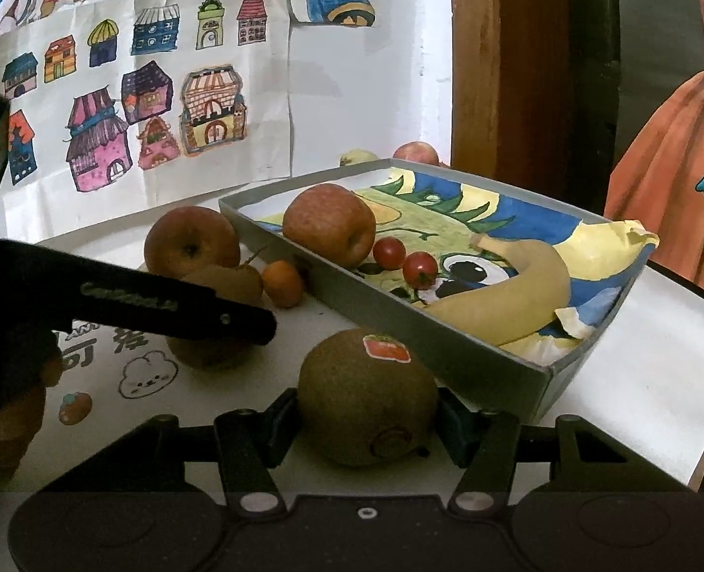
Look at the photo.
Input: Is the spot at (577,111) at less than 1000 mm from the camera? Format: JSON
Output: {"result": true}
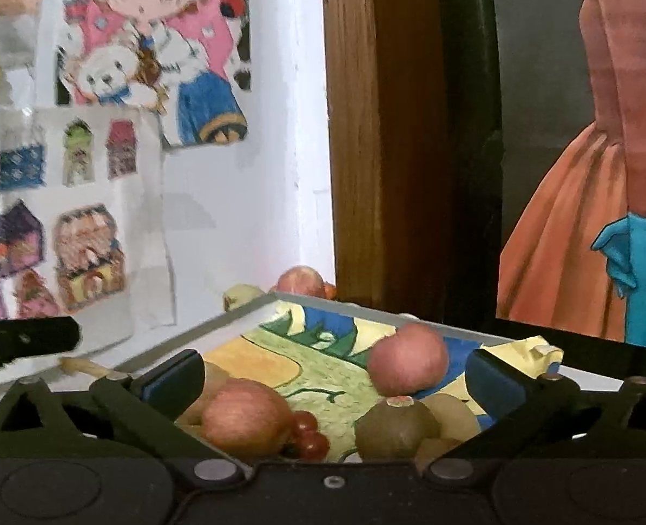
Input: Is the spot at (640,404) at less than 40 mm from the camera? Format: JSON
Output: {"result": false}
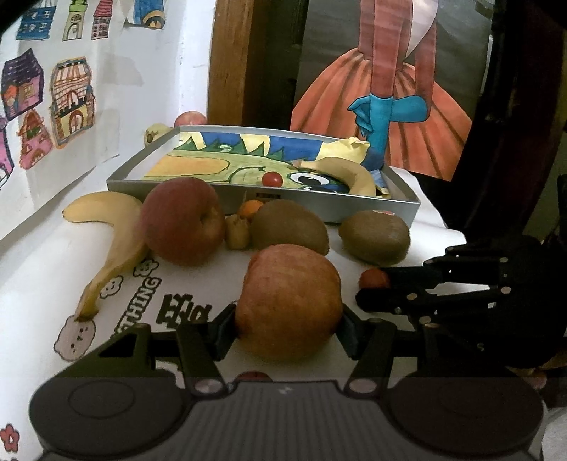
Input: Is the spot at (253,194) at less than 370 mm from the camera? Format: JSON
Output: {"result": true}
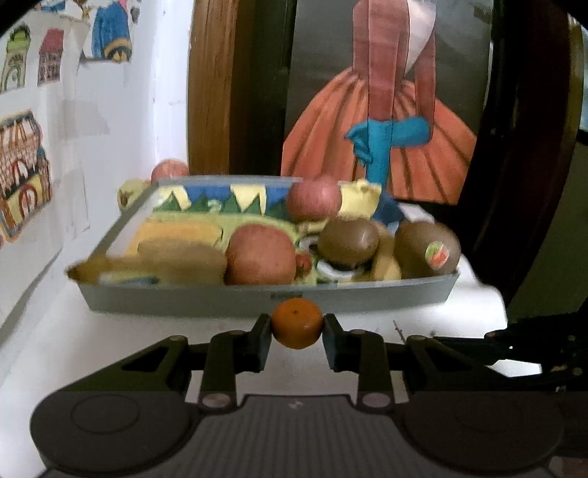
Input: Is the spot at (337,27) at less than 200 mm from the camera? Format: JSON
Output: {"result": false}
